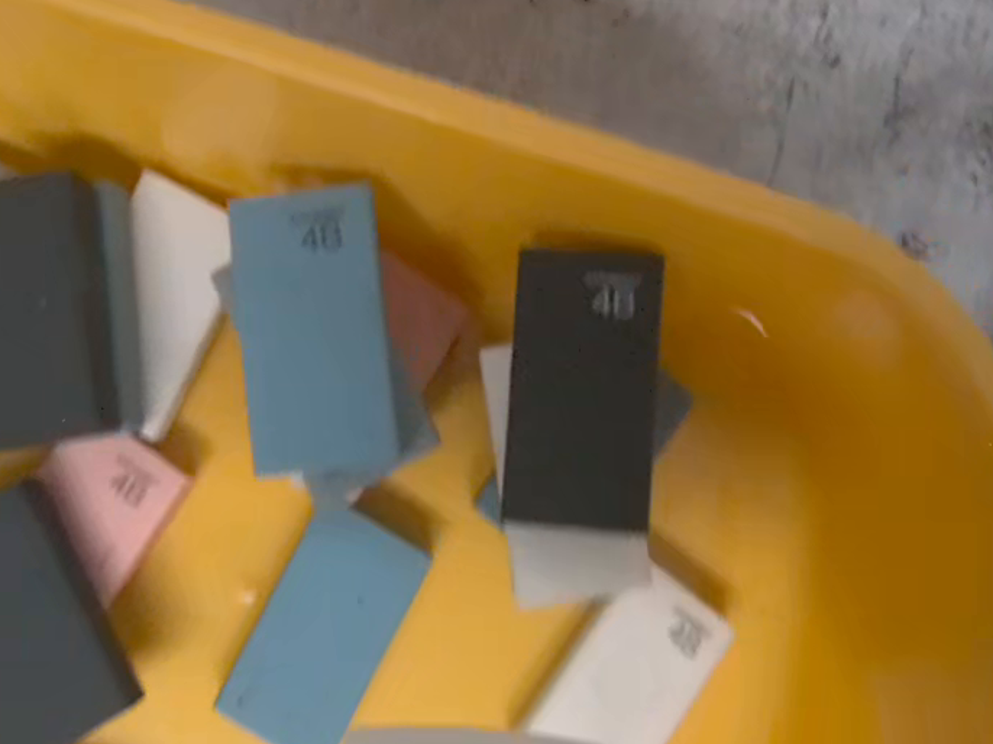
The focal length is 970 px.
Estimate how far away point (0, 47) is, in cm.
17.0
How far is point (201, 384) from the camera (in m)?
0.203
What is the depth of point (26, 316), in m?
0.175
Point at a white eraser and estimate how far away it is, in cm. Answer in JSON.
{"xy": [639, 668], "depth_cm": 19.4}
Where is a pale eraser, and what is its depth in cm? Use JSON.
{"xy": [107, 481], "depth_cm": 19.1}
